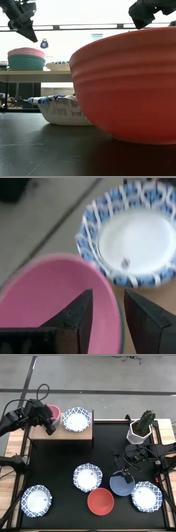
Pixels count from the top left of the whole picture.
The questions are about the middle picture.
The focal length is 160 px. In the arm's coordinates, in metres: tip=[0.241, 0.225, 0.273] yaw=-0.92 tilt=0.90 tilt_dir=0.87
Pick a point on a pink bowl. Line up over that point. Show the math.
Pink bowl: at (51, 299)
Going straight down, the gripper lands at: (119, 314)
Error right in the image: about -0.090 m
Error up in the image: about 0.028 m
Image right, in the arm's axes = (cos(yaw), sin(yaw)) = (cos(-0.92), sin(-0.92)) = (0.606, -0.796)
Image up, in the arm's axes = (-sin(yaw), cos(yaw)) = (0.796, 0.606)
Move = error right * image right + error up * image up = -0.090 * (0.606, -0.796) + 0.028 * (0.796, 0.606) = (-0.032, 0.089) m
Target = tip + move = (0.241, 0.225) + (-0.032, 0.089) = (0.209, 0.314) m
Distance to move = sqrt((-0.032)^2 + 0.089^2) = 0.095 m
Lined up to begin with (within 0.02 m)? 0.095 >= 0.02, so no
